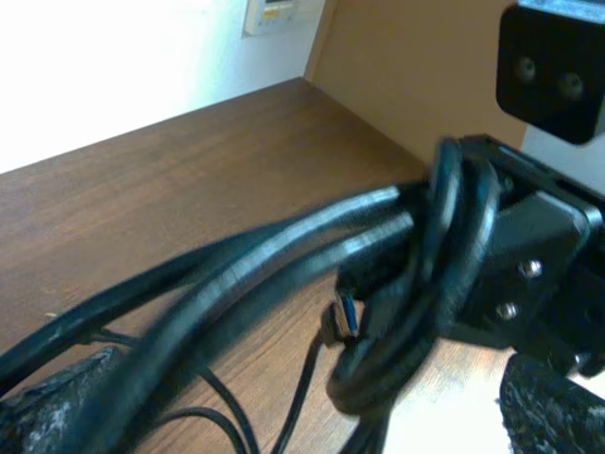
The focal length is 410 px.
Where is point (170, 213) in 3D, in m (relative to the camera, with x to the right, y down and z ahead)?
(-0.189, -0.019, 0.600)

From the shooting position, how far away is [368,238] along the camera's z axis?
3.53 inches

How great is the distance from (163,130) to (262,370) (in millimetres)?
452

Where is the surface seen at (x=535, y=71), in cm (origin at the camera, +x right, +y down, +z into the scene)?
(8.1, -5.4, 13.8)

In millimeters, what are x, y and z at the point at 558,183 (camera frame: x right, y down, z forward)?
(95, -16, 146)

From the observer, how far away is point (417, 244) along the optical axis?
97 millimetres

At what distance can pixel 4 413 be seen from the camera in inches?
2.55

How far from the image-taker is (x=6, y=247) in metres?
0.498

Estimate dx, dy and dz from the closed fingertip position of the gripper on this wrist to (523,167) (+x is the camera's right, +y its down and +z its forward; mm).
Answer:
(82, -57, 59)

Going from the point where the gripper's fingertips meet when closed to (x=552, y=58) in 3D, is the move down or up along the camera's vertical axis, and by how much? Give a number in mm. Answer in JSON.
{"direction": "up", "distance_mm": 90}

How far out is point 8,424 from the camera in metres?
0.062

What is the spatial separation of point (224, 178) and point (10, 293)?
32.8 cm

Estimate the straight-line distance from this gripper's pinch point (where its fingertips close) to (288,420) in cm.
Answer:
39.3

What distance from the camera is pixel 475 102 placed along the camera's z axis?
780 millimetres

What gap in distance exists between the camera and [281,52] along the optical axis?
870 millimetres

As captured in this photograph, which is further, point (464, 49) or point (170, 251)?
point (464, 49)

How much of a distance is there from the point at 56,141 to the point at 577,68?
65.1cm

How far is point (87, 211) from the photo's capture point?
56.4 cm

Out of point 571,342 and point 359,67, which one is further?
point 359,67

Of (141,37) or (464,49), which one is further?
(464,49)

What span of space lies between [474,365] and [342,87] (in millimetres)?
662

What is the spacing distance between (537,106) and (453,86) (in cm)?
72.2

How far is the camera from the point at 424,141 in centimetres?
87.7

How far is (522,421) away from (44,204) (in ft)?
1.997

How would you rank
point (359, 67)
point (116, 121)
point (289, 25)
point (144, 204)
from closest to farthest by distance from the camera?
point (144, 204) < point (116, 121) < point (289, 25) < point (359, 67)

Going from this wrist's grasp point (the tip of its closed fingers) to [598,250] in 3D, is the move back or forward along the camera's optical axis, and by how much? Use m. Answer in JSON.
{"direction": "forward", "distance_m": 0.040}

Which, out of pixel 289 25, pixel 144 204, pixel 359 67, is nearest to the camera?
pixel 144 204
